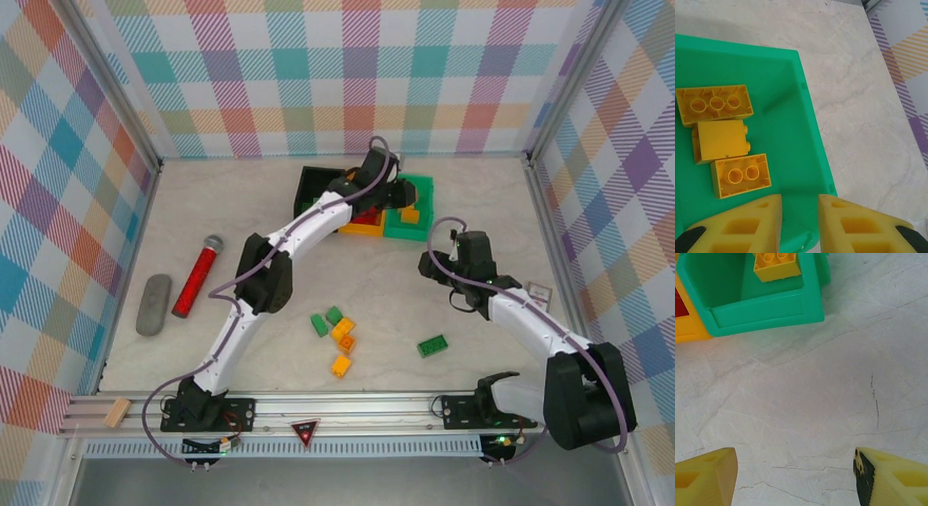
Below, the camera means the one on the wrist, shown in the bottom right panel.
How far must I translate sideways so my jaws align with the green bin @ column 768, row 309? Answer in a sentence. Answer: With respect to the gripper tips, the lateral displacement of the green bin @ column 768, row 309 is 2.2cm to the left.
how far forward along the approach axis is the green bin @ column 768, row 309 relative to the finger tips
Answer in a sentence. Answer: Measured along the approach axis, the fingertips are short of the green bin @ column 768, row 309 by 12.1cm.
